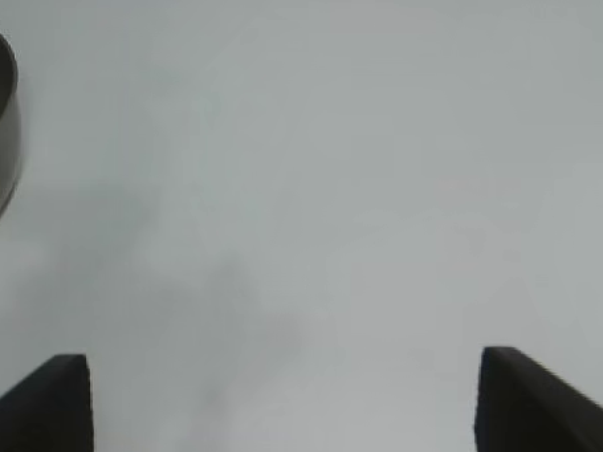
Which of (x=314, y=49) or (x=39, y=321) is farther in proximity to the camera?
(x=314, y=49)

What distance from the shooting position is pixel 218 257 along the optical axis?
0.393m

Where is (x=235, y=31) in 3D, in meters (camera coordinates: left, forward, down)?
(0.054, 0.548, -0.158)

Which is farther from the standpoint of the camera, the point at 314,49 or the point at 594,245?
the point at 314,49

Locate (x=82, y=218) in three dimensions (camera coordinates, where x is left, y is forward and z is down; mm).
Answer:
(133, 409, -5)

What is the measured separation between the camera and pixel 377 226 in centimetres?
41.4

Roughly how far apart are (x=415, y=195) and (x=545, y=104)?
0.448ft

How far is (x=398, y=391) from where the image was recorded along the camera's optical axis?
341 millimetres

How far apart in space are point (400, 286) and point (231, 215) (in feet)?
0.365

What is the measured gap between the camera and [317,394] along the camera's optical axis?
33.9 cm

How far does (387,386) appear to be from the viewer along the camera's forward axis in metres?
0.343

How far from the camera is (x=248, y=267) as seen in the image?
39.0 cm

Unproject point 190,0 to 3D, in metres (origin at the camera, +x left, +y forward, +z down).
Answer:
(0.095, 0.575, -0.191)

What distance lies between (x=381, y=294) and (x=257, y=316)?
0.070 m

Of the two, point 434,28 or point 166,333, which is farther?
point 434,28

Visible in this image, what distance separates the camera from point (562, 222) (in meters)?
0.420

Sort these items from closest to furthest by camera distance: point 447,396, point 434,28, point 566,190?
point 447,396 < point 566,190 < point 434,28

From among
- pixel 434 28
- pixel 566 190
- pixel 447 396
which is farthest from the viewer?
pixel 434 28

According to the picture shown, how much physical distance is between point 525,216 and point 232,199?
0.589ft

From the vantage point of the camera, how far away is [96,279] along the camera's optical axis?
1.246ft

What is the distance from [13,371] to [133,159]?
0.162 meters

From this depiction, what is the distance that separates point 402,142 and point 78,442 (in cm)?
37.9

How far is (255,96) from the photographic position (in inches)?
19.42
